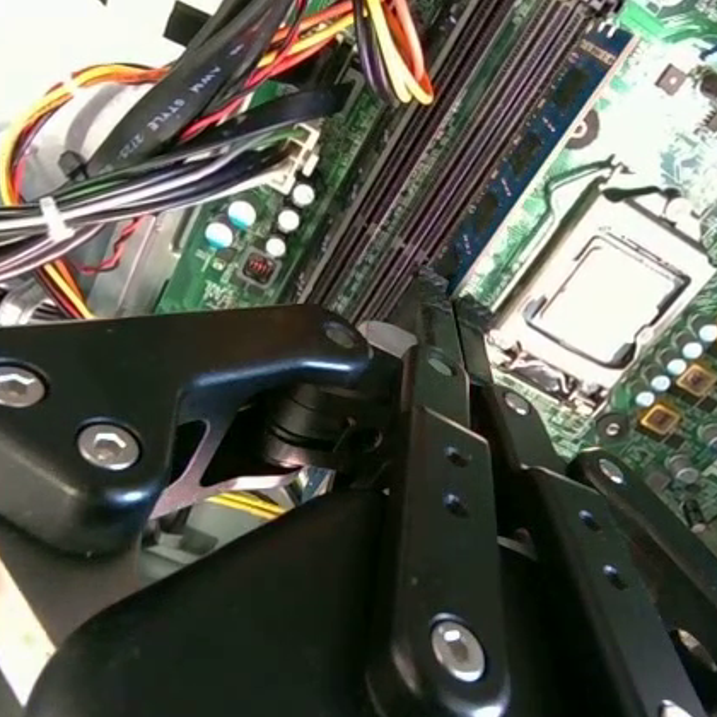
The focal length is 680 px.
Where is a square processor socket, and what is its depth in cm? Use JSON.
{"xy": [613, 277], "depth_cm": 20.1}
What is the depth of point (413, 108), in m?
0.174
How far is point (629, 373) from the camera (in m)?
0.221
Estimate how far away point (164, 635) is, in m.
0.059
